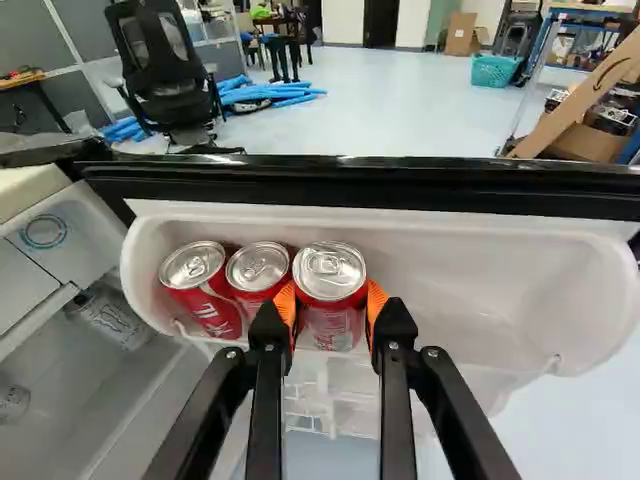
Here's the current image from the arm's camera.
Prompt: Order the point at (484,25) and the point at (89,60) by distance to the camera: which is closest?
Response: the point at (89,60)

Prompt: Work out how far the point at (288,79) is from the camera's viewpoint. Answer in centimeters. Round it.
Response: about 324 centimetres

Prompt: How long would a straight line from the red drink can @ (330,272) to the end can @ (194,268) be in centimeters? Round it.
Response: about 12 centimetres

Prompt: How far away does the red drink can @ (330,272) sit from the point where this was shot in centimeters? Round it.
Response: about 18 centimetres

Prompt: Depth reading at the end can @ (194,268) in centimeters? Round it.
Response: about 20 centimetres

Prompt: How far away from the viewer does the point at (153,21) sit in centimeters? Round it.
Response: about 117 centimetres

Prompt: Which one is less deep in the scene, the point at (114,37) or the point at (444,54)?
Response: the point at (114,37)

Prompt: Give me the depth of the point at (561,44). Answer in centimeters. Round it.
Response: about 307 centimetres

